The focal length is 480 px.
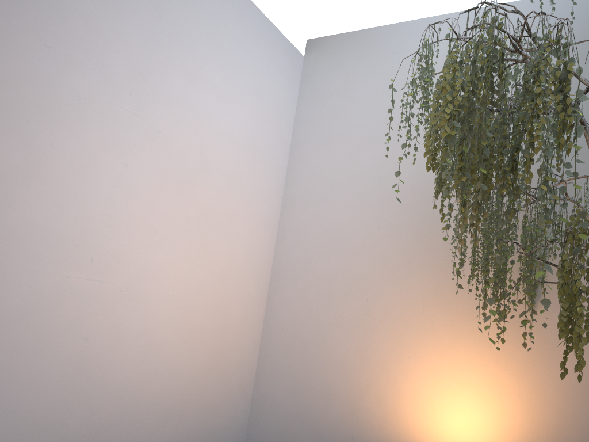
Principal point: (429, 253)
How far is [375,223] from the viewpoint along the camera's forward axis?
133 inches

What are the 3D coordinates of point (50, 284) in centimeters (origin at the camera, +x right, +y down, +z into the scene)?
(-168, 13, 214)

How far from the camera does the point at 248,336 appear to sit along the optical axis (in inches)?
132

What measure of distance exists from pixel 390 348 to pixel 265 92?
2.06 m

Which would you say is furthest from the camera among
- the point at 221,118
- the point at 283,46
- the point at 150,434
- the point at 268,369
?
the point at 283,46

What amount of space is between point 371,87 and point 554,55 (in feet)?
7.70

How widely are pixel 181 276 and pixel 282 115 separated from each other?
1499 millimetres

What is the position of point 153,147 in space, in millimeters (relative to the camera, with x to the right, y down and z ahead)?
(-1515, -576, 2628)

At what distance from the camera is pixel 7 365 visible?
1.98 meters

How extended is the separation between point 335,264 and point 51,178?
5.49ft

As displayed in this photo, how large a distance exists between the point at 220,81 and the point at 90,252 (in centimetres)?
136

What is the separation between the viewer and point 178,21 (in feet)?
9.11

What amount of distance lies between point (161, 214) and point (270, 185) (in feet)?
3.17

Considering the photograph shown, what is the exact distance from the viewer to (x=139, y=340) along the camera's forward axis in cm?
255

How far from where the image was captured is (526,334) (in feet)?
8.77

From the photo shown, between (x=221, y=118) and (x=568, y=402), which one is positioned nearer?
(x=568, y=402)

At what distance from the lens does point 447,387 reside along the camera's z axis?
9.67ft

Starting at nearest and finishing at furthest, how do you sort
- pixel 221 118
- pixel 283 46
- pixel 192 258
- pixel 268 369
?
pixel 192 258 → pixel 221 118 → pixel 268 369 → pixel 283 46

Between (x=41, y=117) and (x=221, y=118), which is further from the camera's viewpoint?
(x=221, y=118)

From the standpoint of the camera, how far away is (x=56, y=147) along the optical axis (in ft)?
7.07

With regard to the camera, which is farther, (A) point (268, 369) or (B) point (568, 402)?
(A) point (268, 369)

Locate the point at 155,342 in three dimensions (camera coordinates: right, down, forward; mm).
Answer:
(-1496, 483, 2641)

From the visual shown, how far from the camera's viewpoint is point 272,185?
3.58m
